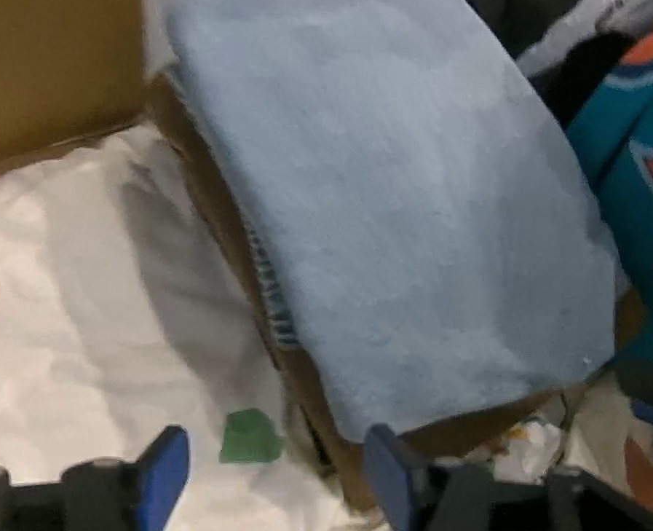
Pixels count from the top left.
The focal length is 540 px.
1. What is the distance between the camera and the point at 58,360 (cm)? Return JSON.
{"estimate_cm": 35.0}
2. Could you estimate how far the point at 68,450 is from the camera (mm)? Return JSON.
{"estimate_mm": 324}
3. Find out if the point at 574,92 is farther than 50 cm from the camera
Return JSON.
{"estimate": false}
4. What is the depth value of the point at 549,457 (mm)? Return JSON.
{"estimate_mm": 390}
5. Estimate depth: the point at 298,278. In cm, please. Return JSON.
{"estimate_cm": 26.2}
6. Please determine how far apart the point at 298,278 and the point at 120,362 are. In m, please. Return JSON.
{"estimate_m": 0.176}
